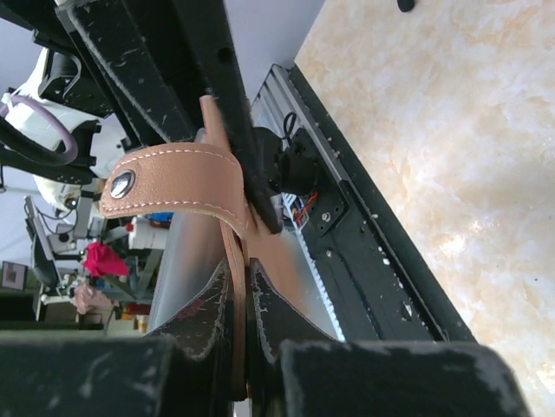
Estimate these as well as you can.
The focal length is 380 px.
Measured in 3D, the distance from the studded strap at (172, 182) to point (456, 47) is 43.0 centimeters.
The depth of the studded strap at (172, 182) is 10.1 centimeters.
From point (0, 274) to point (519, 226) it is 494.7 centimeters.
Point (78, 197) is at a depth of 82.3 centimeters.
